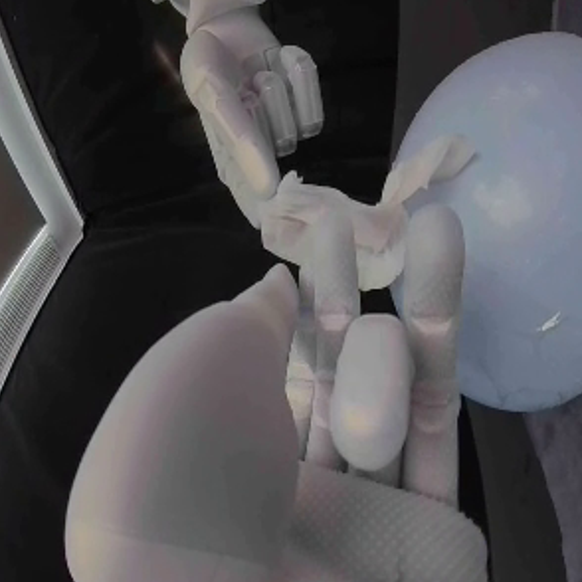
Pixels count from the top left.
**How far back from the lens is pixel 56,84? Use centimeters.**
84.8

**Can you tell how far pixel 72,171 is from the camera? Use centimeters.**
112.7

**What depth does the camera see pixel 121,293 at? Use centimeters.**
95.7

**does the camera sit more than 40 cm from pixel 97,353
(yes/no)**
yes

